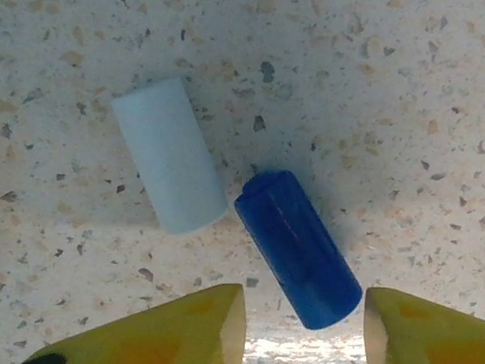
Starting at the white cap located at 168,153 in the picture, which horizontal direction leads toward the blue cap located at 298,247, right or left?
A) left B) right
Answer: B)
After rotating the picture half a turn, is the white cap located at 168,153 on the right or left of the blue cap located at 298,247?
A) left B) right
Answer: B)
